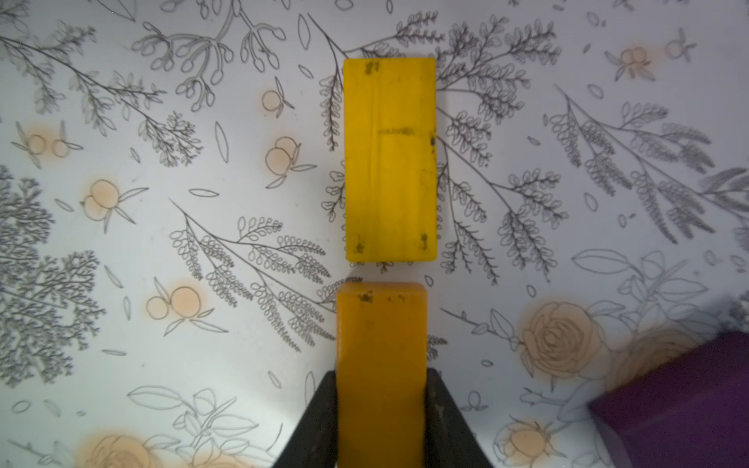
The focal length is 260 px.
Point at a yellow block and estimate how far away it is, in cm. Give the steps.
Pixel: (391, 160)
Edge pixels: (344, 160), (436, 159)
Apparent span = √((436 − 344)² + (160 − 159)²) = 92 px
True span ≈ 2.9 cm
Distance = focal length × true span ÷ apparent span = 260 × 2.9 ÷ 92 = 8.2 cm
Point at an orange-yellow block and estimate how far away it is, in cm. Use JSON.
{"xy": [380, 348], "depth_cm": 8.3}
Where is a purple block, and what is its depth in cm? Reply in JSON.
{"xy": [681, 405], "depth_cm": 8.5}
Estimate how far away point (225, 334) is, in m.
0.10
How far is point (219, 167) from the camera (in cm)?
9.9
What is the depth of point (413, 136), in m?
0.08
